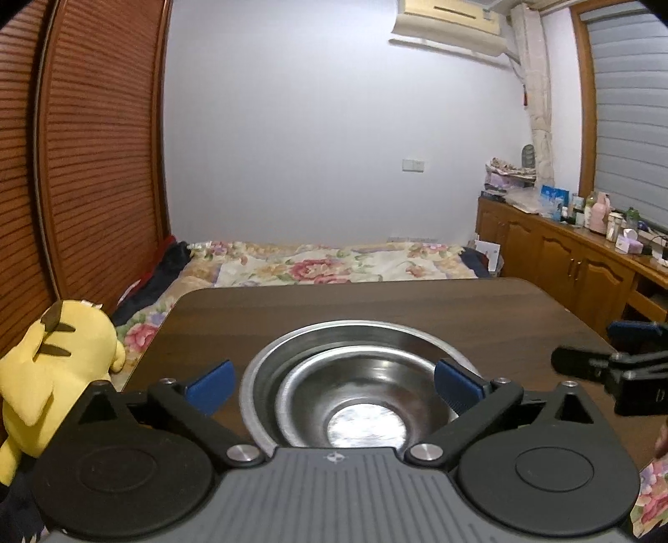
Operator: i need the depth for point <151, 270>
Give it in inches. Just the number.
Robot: 44.1
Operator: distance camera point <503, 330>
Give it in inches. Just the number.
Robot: 16.3
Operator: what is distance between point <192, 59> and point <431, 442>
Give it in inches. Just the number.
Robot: 102.3
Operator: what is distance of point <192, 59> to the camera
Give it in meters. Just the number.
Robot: 1.637
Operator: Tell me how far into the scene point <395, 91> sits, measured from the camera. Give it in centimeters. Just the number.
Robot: 189.6
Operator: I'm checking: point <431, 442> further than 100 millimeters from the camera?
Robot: no
